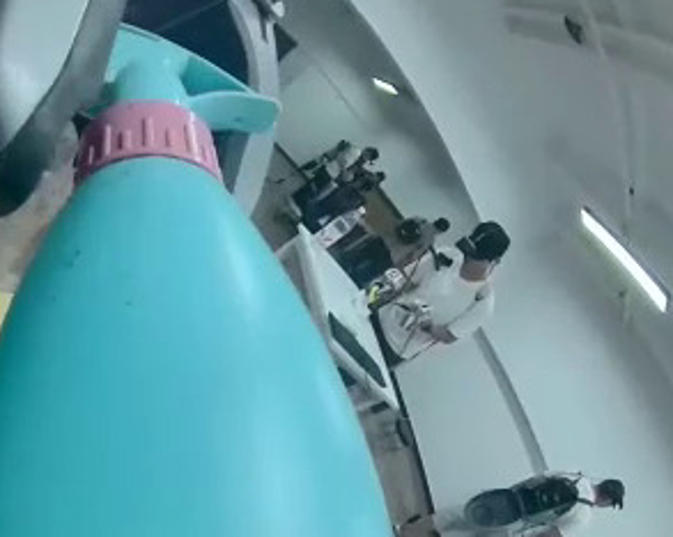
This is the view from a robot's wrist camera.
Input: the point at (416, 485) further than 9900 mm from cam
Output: no
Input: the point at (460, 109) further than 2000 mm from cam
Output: yes
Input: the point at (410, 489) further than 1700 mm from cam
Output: yes
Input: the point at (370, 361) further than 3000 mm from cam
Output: no
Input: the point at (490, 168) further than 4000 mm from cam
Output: yes
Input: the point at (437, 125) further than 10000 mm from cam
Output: no
